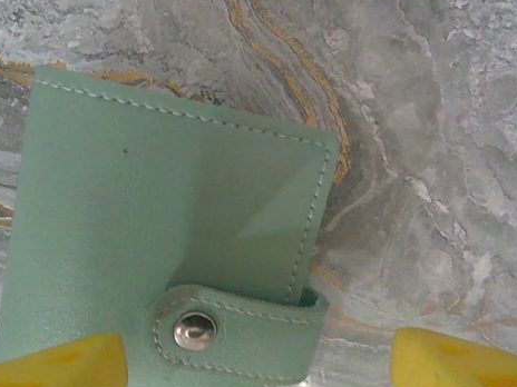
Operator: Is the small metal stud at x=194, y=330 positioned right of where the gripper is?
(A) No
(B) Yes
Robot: A
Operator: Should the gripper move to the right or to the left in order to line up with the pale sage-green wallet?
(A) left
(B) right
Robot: A
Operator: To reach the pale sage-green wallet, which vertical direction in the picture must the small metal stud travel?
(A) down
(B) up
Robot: B
